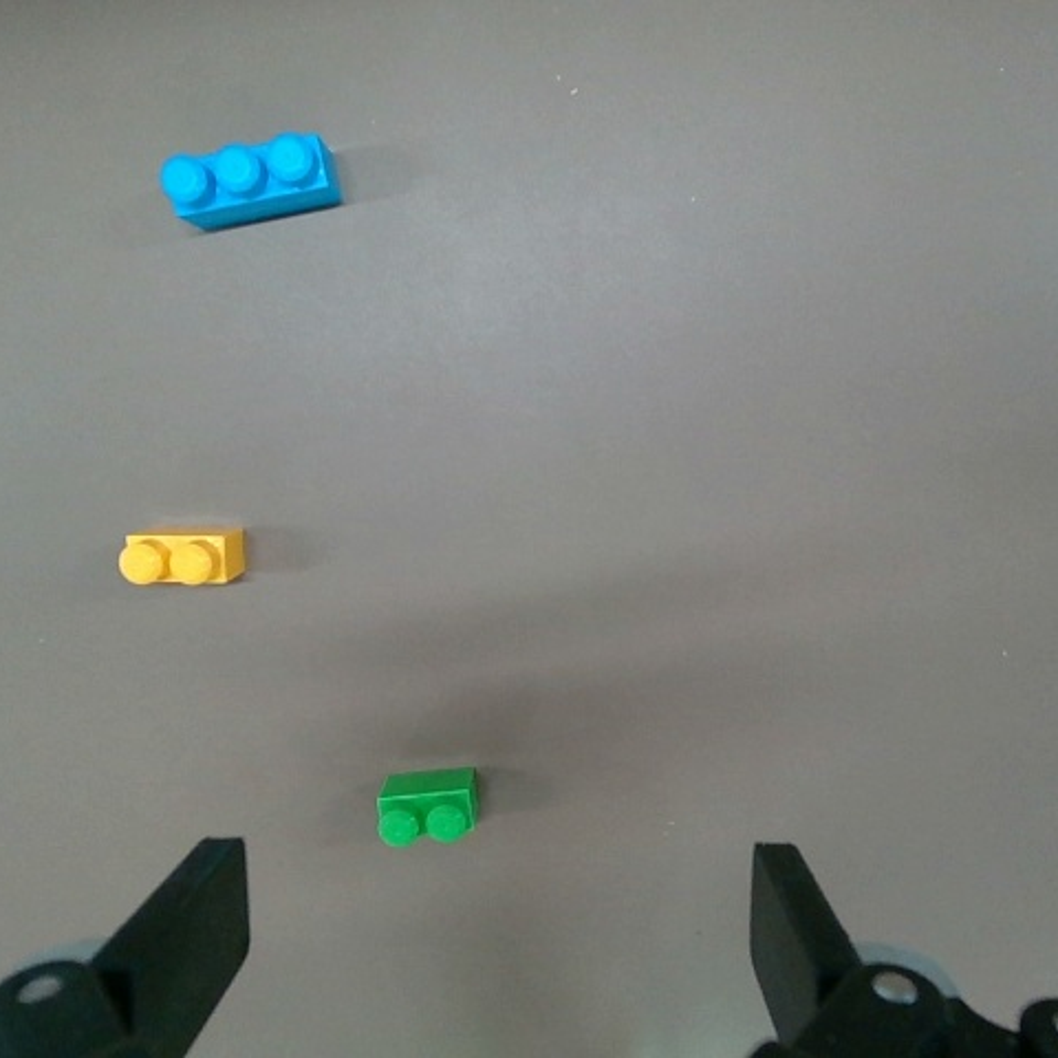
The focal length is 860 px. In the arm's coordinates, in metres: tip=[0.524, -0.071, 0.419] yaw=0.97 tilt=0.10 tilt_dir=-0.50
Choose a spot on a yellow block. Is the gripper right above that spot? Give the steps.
Yellow block: pixel (162, 556)
Spot straight below the gripper: (536, 515)
Error right in the picture ≈ -0.234 m
Error up in the picture ≈ -0.012 m
Picture right, in the arm's axes = (cos(yaw), sin(yaw)) = (cos(0.97), sin(0.97)) = (0.565, 0.825)
Picture up, in the arm's axes = (-sin(yaw), cos(yaw)) = (-0.825, 0.565)
Move = error right × picture right + error up × picture up = -0.234 × (0.565, 0.825) + (-0.012) × (-0.825, 0.565) = (-0.122, -0.200) m
Target = tip + move = (0.524, -0.071) + (-0.122, -0.200) = (0.402, -0.271) m
Distance to move = √((-0.122)² + (-0.200)²) = 0.234 m
Lined up (within 0.02 m)? 0.234 ≥ 0.02, so no
